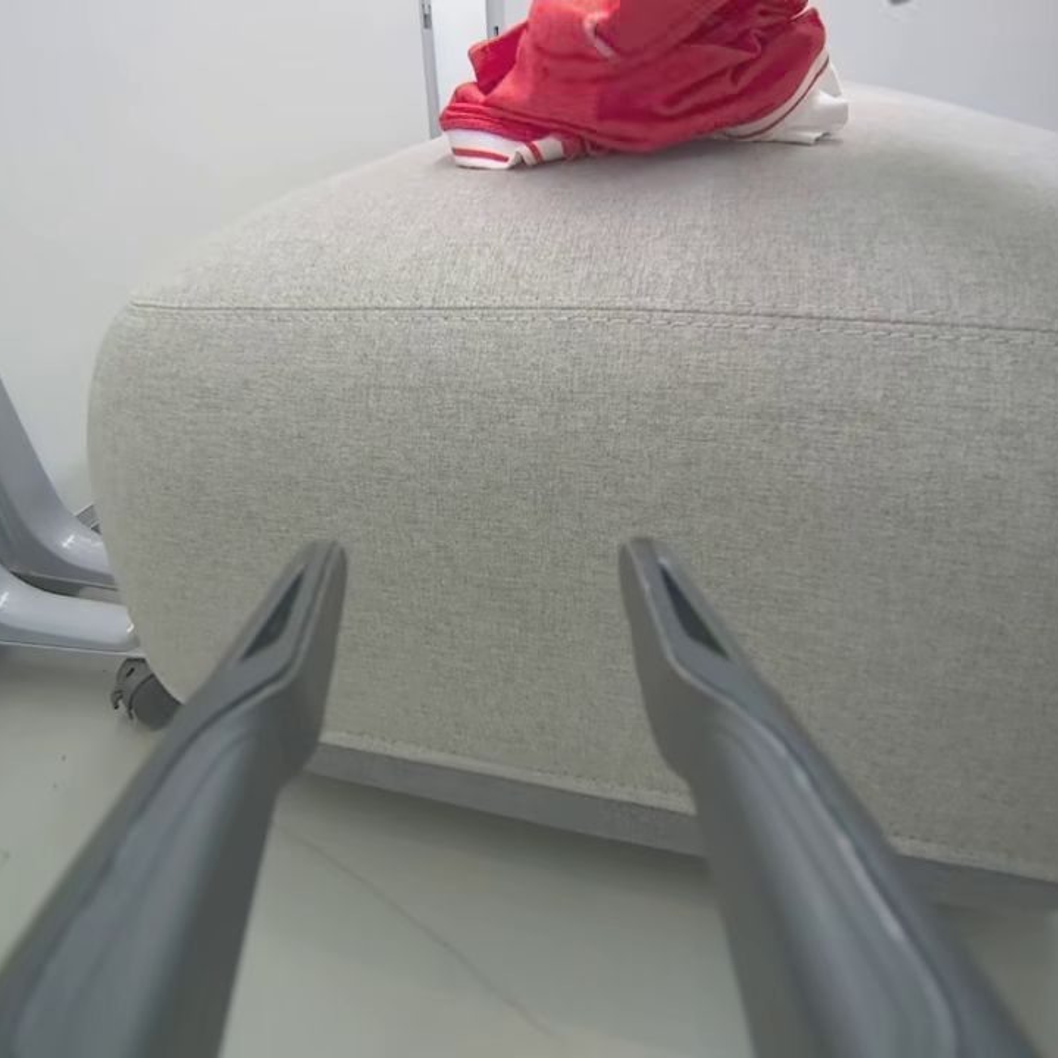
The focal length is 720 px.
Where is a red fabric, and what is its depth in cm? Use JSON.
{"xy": [637, 75], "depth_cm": 29.5}
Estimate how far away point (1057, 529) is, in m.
0.215
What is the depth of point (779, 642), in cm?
25.7
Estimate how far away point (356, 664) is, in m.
0.324
